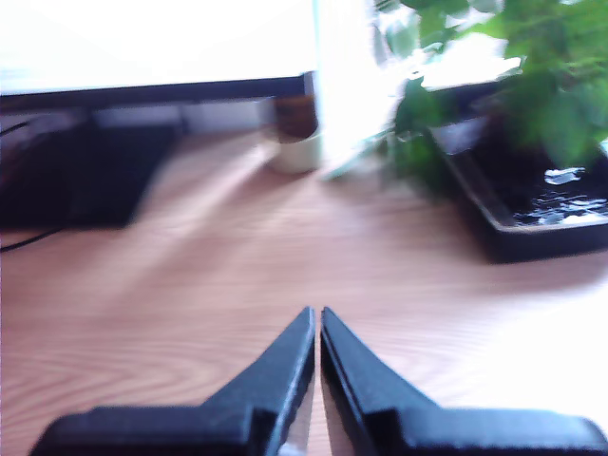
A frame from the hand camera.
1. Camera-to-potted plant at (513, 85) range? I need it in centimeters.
35.2 cm
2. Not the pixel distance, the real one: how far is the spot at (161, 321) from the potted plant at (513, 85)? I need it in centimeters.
34.0 cm
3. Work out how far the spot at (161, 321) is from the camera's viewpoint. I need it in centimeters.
33.7 cm
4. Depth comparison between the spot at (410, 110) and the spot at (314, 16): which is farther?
the spot at (410, 110)
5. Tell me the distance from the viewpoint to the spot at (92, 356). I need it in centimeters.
32.1 cm
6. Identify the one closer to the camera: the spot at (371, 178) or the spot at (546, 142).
the spot at (546, 142)
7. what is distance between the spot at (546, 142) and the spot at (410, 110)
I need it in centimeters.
11.5 cm
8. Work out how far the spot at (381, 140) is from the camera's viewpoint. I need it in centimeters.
47.5 cm
